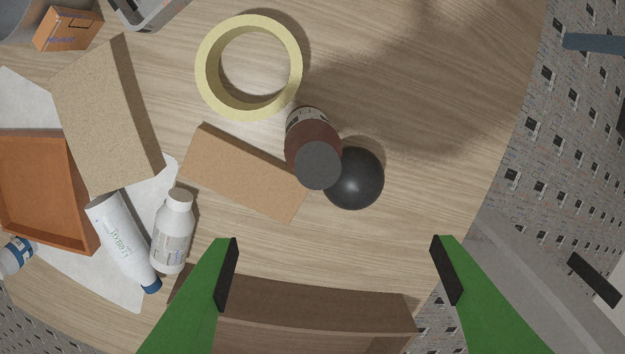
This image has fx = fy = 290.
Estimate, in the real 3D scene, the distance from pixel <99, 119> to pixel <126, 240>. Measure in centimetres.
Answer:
15 cm
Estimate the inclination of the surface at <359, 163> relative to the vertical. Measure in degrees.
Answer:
42°
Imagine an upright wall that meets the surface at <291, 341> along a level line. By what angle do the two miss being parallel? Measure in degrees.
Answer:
90°
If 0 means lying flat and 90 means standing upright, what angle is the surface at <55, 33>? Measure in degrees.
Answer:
90°
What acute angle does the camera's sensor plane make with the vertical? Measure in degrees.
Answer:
68°
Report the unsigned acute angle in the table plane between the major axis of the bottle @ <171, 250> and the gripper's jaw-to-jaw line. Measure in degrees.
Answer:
66°
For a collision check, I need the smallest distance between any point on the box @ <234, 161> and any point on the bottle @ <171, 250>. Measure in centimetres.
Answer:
2 cm
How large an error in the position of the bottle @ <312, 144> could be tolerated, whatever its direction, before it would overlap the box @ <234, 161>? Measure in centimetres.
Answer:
3 cm
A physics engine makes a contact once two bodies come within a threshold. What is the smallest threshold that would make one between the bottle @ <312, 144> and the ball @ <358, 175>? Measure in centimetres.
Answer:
1 cm
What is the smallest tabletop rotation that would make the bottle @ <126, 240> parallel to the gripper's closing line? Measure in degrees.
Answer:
75°
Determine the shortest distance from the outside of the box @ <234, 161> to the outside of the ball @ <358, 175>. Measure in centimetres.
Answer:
1 cm
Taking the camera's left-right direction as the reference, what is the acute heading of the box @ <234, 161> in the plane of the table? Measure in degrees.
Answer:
30°
